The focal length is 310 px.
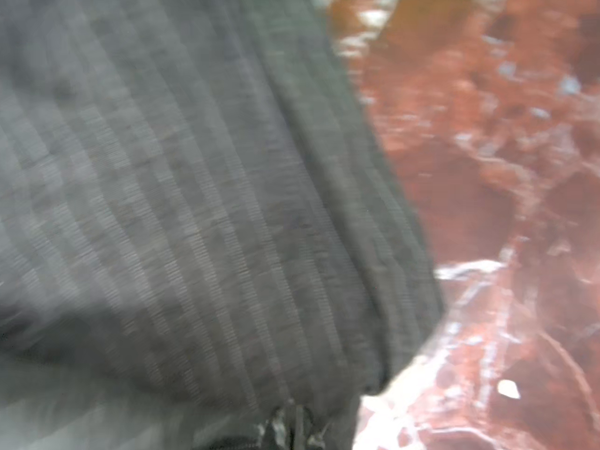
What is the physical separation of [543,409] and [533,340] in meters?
0.026

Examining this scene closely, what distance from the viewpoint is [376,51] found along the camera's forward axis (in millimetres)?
122

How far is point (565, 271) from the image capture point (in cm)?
12.4

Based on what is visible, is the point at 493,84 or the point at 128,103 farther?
the point at 493,84

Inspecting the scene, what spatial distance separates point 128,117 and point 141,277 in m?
0.050

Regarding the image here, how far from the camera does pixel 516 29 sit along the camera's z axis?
12.4cm

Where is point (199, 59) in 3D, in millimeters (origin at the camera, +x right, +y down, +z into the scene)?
(-35, -52, 108)

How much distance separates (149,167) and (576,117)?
156mm

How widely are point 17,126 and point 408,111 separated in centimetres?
13.4

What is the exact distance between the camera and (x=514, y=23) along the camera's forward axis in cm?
12.4

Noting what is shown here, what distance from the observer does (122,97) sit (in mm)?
102

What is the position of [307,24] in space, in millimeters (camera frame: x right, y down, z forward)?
(2, -67, 117)

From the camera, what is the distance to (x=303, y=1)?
0.384 ft

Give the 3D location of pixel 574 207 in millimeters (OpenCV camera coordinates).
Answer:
(104, -6, 124)

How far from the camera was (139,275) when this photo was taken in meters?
0.104

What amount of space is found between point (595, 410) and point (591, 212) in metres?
0.072

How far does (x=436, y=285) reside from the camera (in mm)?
122

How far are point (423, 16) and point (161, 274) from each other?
0.425 feet

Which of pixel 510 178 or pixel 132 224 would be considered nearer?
pixel 132 224

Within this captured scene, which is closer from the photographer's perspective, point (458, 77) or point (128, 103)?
point (128, 103)

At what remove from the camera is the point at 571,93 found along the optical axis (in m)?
0.124
